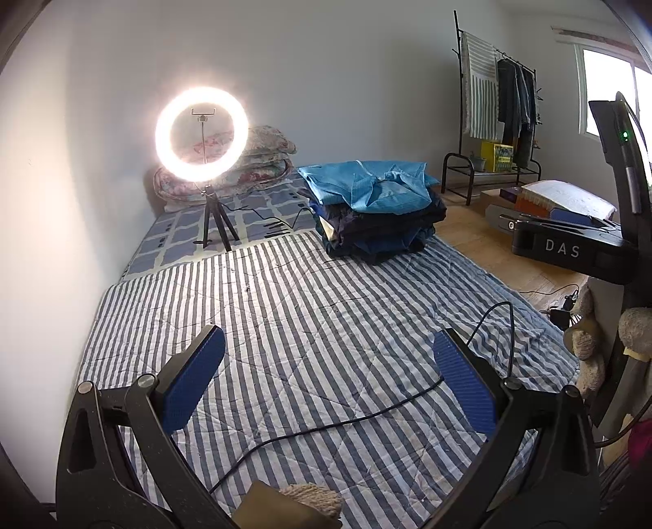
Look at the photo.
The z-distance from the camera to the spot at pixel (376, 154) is 1820 millimetres.
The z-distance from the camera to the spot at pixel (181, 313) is 471 millimetres.
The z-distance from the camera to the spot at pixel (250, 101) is 1307 millimetres.
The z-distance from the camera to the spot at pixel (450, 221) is 1519 millimetres.
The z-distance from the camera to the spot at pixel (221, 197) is 1154 millimetres.
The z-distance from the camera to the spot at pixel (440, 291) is 482 millimetres.
